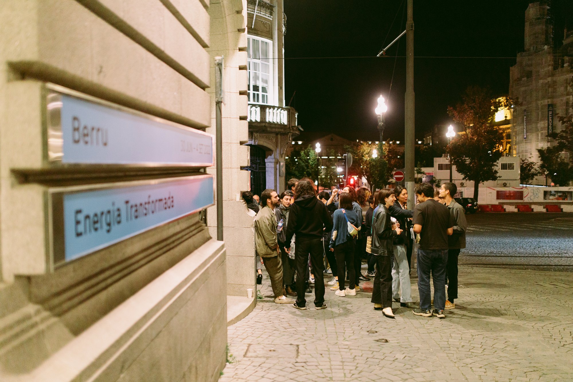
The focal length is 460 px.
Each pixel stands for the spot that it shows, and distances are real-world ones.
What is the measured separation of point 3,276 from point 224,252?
3.29 m

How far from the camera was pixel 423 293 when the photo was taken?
7.04m

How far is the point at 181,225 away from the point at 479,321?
4.81 m

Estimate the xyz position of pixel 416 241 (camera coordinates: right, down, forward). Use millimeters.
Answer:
(2084, 806, 7430)

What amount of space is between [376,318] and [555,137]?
2174 inches

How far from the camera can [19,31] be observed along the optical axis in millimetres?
1835

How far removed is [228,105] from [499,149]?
48.2m

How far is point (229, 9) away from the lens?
7633 mm

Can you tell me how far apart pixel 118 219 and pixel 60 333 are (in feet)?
2.08

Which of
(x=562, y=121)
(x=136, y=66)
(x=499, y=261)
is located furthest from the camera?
(x=562, y=121)

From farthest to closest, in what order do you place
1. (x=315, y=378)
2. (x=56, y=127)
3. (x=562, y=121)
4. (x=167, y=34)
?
(x=562, y=121)
(x=315, y=378)
(x=167, y=34)
(x=56, y=127)

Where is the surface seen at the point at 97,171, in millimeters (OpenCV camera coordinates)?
(-974, -100, 2391)

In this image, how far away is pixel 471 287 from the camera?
9.25m

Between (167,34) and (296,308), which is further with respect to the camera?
(296,308)

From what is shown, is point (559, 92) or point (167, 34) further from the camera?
point (559, 92)

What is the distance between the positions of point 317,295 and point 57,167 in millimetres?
6113

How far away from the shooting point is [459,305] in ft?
25.2

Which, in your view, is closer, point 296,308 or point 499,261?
point 296,308

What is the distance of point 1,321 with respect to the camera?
172 centimetres

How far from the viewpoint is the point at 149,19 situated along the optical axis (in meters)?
3.15

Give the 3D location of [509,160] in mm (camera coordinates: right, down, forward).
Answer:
(29142, -4024, 60531)

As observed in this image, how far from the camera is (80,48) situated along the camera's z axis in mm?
2174

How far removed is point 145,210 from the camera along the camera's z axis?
2809 millimetres
